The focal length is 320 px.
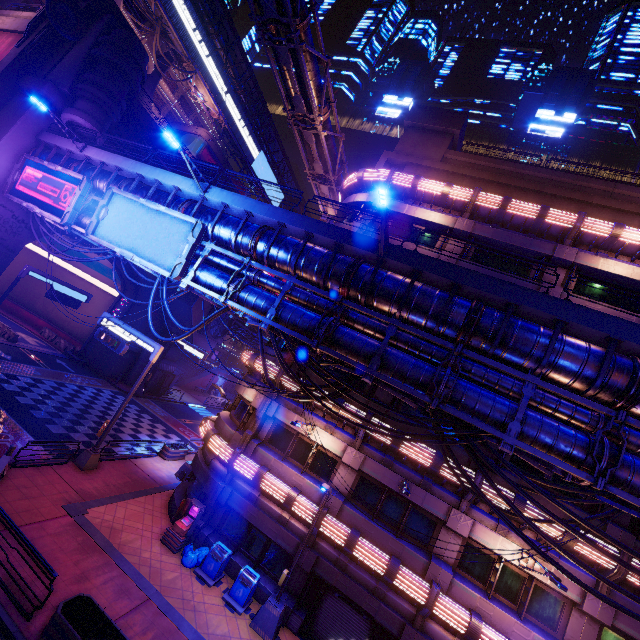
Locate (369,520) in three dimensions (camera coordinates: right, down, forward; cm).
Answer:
(220, 892, 1424)

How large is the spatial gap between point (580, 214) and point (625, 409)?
417 inches

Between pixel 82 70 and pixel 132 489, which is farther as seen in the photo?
pixel 82 70

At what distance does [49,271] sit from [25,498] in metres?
37.4

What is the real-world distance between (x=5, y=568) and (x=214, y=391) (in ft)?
163

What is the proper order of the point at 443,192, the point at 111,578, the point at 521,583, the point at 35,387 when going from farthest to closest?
the point at 35,387, the point at 443,192, the point at 521,583, the point at 111,578

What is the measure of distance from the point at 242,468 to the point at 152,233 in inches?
494

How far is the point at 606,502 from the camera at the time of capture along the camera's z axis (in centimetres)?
1045

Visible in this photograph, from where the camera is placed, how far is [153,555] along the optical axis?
532 inches

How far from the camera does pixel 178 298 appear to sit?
1387 inches

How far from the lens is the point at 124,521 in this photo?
47.8 feet

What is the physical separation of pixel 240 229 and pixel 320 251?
423 cm

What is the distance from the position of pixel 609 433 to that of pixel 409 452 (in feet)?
23.1

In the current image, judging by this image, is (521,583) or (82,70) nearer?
(521,583)

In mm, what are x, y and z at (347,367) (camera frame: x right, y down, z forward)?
(1238, 2138, 14406)

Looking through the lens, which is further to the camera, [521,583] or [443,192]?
[443,192]

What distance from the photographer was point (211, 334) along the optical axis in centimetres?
3819

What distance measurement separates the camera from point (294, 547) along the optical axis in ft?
47.6

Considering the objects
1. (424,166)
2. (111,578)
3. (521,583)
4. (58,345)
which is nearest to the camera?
(111,578)

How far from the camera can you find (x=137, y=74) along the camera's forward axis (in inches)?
949

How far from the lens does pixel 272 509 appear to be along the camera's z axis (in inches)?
611

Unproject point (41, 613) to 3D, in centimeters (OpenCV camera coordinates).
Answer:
(-800, 843, 920)

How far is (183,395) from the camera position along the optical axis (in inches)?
1752
